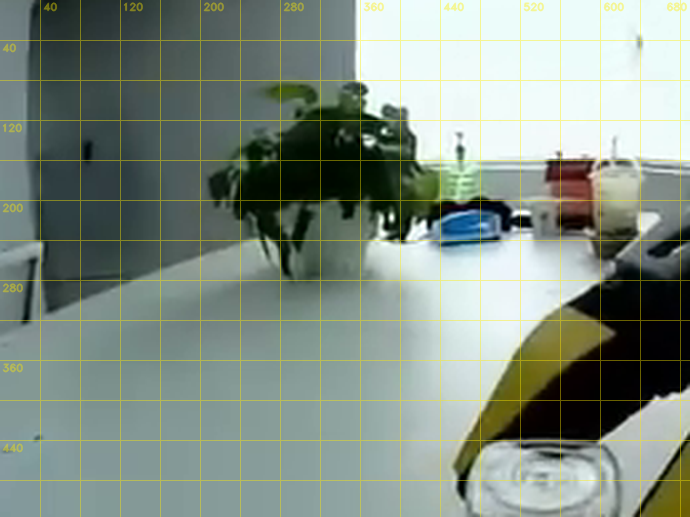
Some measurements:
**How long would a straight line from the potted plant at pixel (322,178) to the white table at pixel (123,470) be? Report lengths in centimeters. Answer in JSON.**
{"estimate_cm": 60.3}

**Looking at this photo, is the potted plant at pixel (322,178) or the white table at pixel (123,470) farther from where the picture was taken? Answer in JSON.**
{"estimate": "potted plant"}

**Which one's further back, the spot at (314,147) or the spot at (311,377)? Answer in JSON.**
{"estimate": "spot at (314,147)"}

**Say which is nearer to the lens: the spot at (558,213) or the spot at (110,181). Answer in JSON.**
{"estimate": "spot at (558,213)"}

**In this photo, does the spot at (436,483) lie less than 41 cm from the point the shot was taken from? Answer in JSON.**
{"estimate": true}

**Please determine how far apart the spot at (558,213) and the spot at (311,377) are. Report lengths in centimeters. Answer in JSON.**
{"estimate_cm": 95.3}

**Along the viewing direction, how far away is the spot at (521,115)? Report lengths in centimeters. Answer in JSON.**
{"estimate_cm": 228.6}

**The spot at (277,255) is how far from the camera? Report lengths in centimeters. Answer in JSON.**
{"estimate_cm": 92.9}

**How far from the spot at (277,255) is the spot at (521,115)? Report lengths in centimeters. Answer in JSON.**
{"estimate_cm": 170.6}

